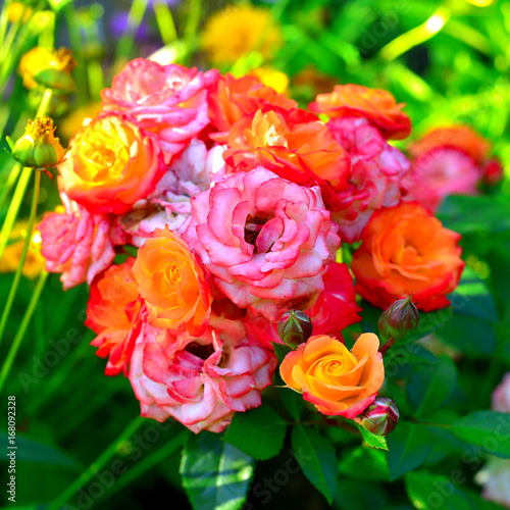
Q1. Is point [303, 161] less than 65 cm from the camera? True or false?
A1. True.

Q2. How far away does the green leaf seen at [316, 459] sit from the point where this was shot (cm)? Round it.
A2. 37 cm.

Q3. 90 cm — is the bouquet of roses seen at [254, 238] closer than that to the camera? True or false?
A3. True.

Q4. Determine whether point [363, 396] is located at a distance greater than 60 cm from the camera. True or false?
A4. False.

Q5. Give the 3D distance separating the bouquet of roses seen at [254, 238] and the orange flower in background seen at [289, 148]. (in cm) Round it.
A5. 4 cm.

